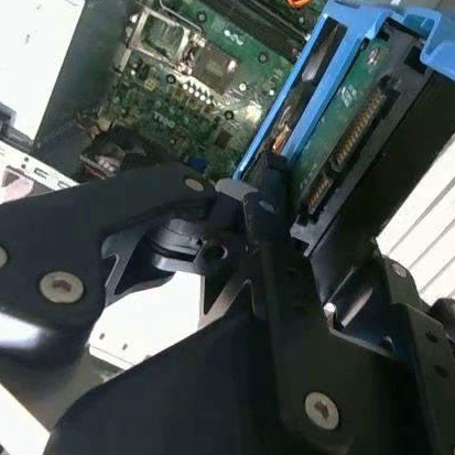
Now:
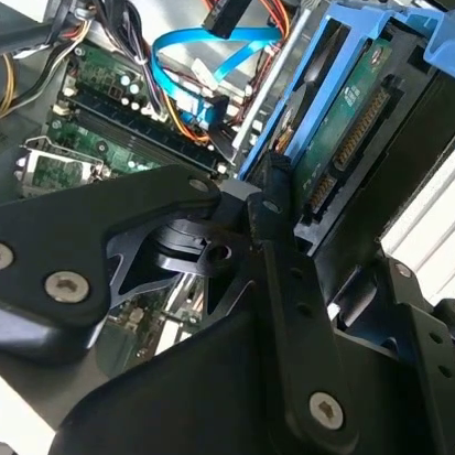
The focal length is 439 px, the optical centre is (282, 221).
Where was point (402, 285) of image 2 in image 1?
on the gripper
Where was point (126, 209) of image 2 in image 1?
on the gripper
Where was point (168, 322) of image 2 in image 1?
hidden
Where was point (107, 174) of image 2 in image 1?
[202, 45]
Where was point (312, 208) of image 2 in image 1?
moved
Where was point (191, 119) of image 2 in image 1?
out of view
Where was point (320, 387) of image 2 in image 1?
on the gripper
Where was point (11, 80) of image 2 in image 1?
out of view
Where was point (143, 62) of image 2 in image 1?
out of view
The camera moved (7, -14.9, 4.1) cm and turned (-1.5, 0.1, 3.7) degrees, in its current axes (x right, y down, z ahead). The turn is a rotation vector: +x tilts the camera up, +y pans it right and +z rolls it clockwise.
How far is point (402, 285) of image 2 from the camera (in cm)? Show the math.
Same point in image 1: it moves with the camera, so can't triangulate
Estimated depth ≈ 11.8 cm
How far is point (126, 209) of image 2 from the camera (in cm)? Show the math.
Same point in image 1: it moves with the camera, so can't triangulate
Estimated depth ≈ 8.9 cm
